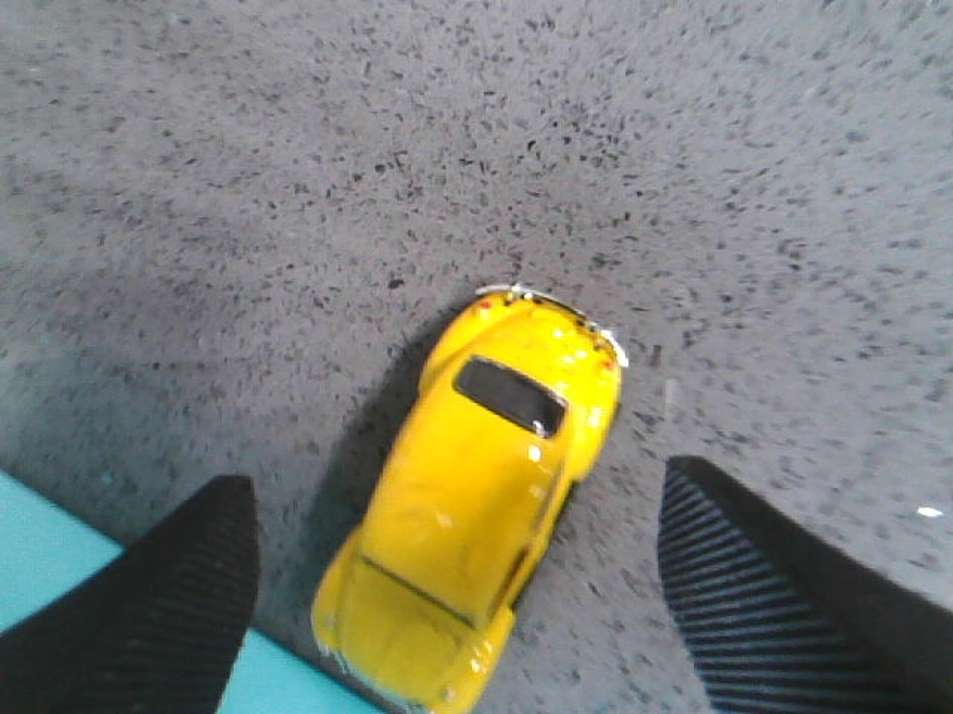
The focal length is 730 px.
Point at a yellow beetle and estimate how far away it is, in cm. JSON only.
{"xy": [508, 423], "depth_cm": 16.0}
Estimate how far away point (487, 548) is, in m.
0.157
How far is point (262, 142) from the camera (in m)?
0.208
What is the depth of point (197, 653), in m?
0.089
